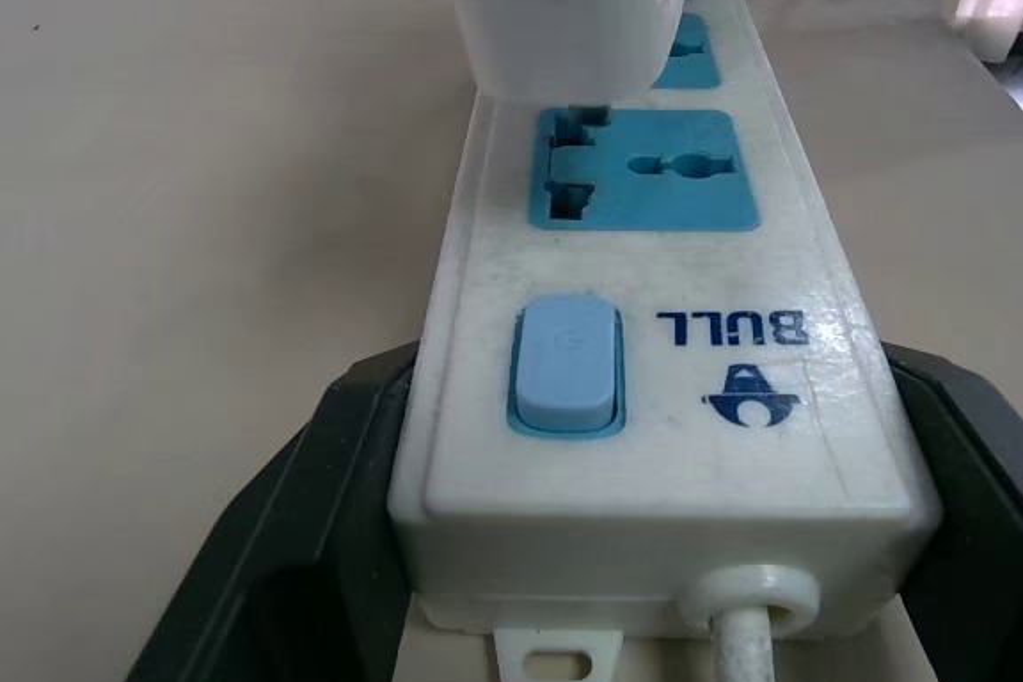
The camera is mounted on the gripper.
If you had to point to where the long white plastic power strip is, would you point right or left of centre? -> right
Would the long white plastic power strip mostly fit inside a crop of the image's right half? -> yes
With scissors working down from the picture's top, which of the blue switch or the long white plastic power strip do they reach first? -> the blue switch
